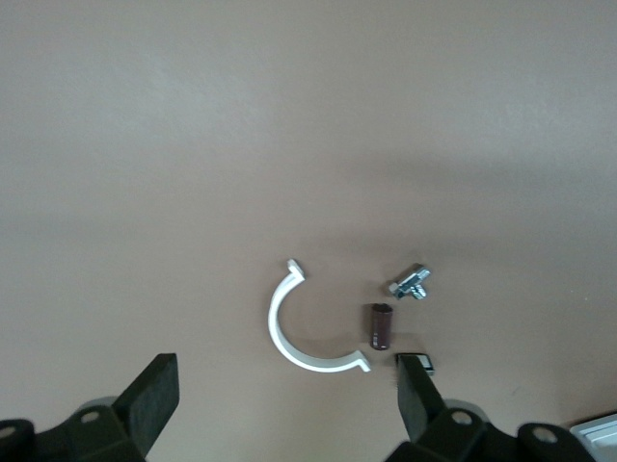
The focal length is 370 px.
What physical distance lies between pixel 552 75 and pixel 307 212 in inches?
13.87

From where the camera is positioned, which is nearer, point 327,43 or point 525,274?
point 327,43

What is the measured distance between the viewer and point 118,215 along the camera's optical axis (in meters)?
0.508

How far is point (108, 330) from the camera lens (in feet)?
1.823

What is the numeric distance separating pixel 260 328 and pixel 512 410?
42.3 centimetres

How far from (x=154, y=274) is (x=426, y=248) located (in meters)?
0.386

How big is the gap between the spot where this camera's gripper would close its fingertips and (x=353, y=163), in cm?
36.6

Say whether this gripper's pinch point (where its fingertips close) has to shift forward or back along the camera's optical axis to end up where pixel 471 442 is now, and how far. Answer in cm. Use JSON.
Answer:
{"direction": "back", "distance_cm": 6.9}

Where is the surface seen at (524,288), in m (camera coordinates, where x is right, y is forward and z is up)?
(0.308, 0.536, -0.077)

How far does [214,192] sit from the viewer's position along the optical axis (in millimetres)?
500

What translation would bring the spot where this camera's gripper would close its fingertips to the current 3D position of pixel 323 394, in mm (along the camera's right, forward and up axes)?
(29, 419, -187)

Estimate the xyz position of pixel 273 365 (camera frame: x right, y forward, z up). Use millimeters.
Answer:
(-58, 570, -199)

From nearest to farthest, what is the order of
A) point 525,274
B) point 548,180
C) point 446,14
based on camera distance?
point 446,14 < point 548,180 < point 525,274

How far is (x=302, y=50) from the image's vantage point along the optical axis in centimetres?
45.3

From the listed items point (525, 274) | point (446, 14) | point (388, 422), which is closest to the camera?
point (446, 14)

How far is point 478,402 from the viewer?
0.588m

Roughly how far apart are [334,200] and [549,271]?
0.327 meters

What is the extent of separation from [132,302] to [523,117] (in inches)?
23.33

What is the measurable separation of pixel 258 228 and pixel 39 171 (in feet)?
0.987

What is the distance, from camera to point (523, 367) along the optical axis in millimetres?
571

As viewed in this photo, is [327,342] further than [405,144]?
Yes

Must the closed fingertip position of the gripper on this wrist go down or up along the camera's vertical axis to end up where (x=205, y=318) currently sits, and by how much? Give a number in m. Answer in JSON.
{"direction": "down", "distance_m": 0.060}

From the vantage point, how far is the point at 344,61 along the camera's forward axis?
1.496 feet

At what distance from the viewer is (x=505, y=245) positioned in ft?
1.703

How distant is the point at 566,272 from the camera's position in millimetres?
530

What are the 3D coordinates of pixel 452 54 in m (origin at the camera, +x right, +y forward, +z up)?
(0.173, 0.454, 0.222)
